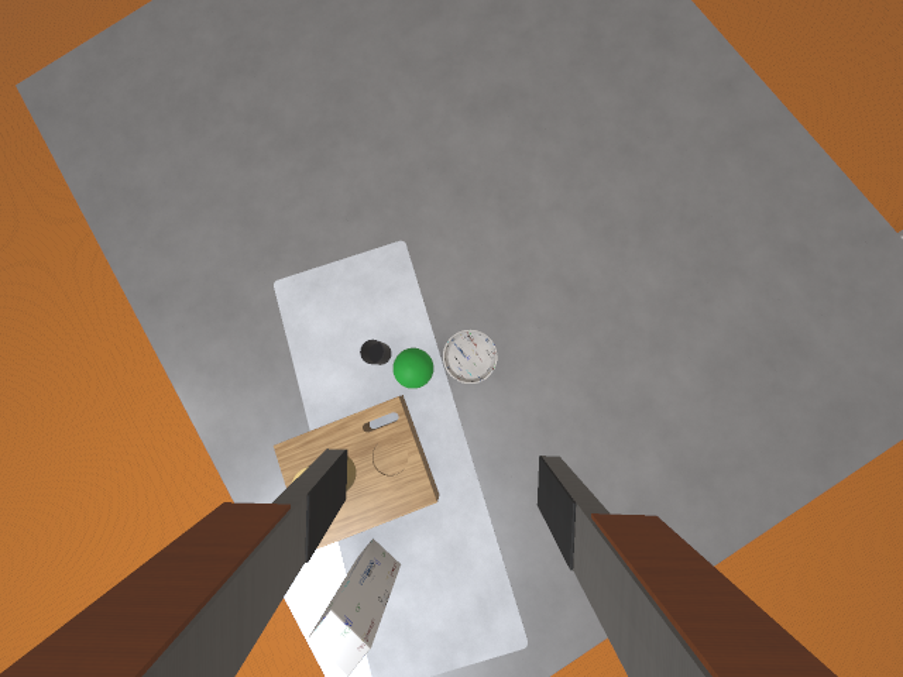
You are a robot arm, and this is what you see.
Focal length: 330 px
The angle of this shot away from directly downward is 7°.
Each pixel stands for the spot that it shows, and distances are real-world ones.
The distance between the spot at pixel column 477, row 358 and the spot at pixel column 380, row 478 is 8.2 in.
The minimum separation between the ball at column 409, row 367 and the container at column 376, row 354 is 0.5 in.
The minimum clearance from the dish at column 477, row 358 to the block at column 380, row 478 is 2.9 in.
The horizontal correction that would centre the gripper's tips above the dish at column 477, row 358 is 2.6 in.
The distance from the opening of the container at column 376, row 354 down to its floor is 1.3 in.
